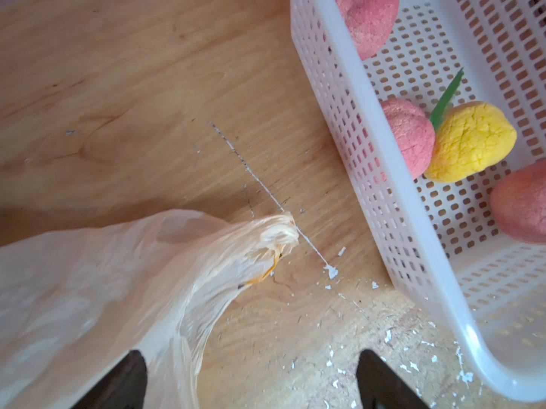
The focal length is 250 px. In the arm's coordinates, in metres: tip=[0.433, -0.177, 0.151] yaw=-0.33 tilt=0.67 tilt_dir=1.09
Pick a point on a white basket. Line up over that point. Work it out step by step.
White basket: pixel (520, 299)
Going straight down, the gripper lands at: (233, 311)
Gap right in the image: about 0.218 m
Gap up in the image: about 0.011 m
Image right, in the arm's axes = (cos(yaw), sin(yaw)) = (cos(-0.33), sin(-0.33)) = (0.946, -0.324)
Image up, in the arm's axes = (-sin(yaw), cos(yaw)) = (0.324, 0.946)
Move = gap right * image right + gap up * image up = 0.218 * (0.946, -0.324) + 0.011 * (0.324, 0.946) = (0.210, -0.060) m
Goal = tip + move = (0.433, -0.177) + (0.210, -0.060) = (0.643, -0.237) m
Distance to move = sqrt(0.210^2 + (-0.060)^2) = 0.218 m
Lined up to begin with (within 0.02 m)? 0.218 >= 0.02, so no
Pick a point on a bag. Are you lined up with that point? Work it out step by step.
Bag: pixel (19, 335)
Going straight down, the gripper lands at: (233, 311)
Gap right in the image: about -0.140 m
Gap up in the image: about -0.006 m
Image right, in the arm's axes = (cos(yaw), sin(yaw)) = (cos(-0.33), sin(-0.33)) = (0.946, -0.324)
Image up, in the arm's axes = (-sin(yaw), cos(yaw)) = (0.324, 0.946)
Move = gap right * image right + gap up * image up = -0.140 * (0.946, -0.324) + (-0.006) * (0.324, 0.946) = (-0.134, 0.040) m
Goal = tip + move = (0.433, -0.177) + (-0.134, 0.040) = (0.299, -0.137) m
Distance to move = sqrt((-0.134)^2 + 0.040^2) = 0.140 m
Lined up (within 0.02 m)? 0.140 >= 0.02, so no
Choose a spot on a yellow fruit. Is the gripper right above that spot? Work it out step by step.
Yellow fruit: pixel (474, 135)
Going straight down, the gripper lands at: (233, 311)
Gap right in the image: about 0.187 m
Gap up in the image: about 0.131 m
Image right, in the arm's axes = (cos(yaw), sin(yaw)) = (cos(-0.33), sin(-0.33)) = (0.946, -0.324)
Image up, in the arm's axes = (-sin(yaw), cos(yaw)) = (0.324, 0.946)
Move = gap right * image right + gap up * image up = 0.187 * (0.946, -0.324) + 0.131 * (0.324, 0.946) = (0.219, 0.063) m
Goal = tip + move = (0.433, -0.177) + (0.219, 0.063) = (0.652, -0.114) m
Distance to move = sqrt(0.219^2 + 0.063^2) = 0.228 m
Lined up (within 0.02 m)? 0.228 >= 0.02, so no
